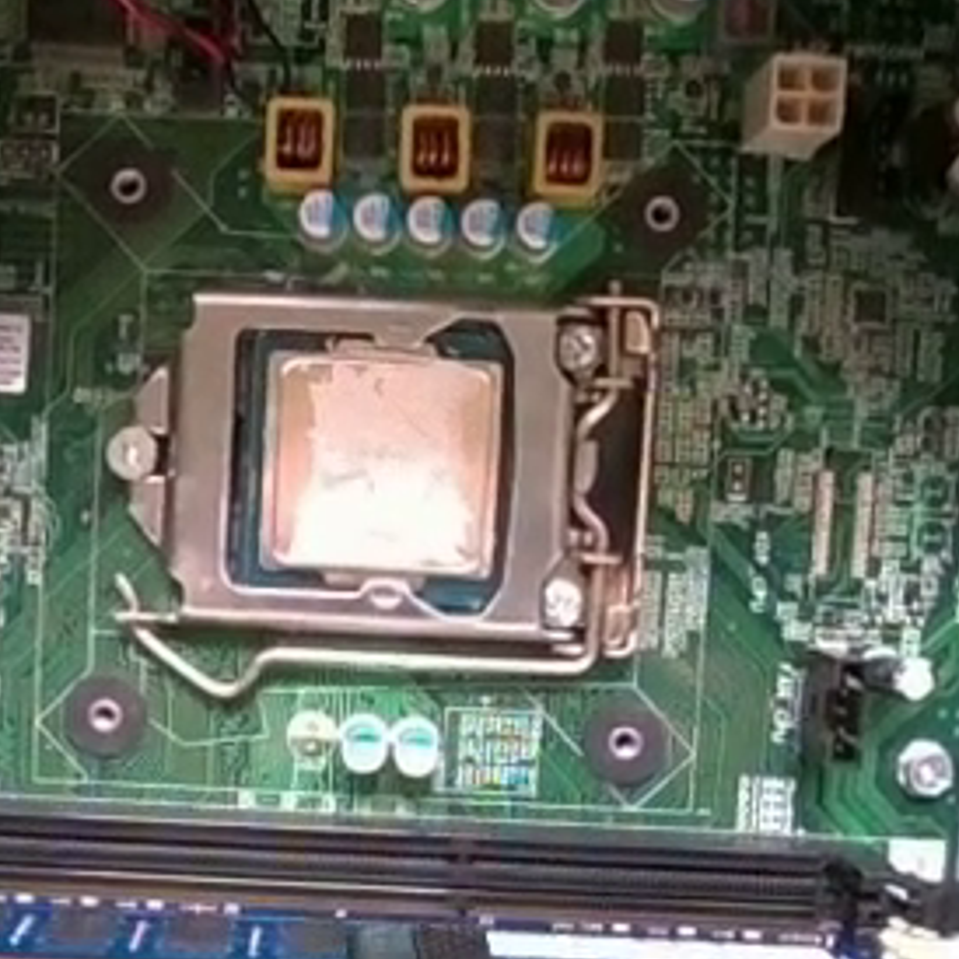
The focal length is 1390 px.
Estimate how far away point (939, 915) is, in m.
0.18
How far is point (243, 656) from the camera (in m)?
0.20
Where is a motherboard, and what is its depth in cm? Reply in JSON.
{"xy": [285, 288], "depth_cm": 19.2}
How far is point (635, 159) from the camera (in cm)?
19.2
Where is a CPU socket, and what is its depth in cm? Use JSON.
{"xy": [411, 481], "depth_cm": 19.2}
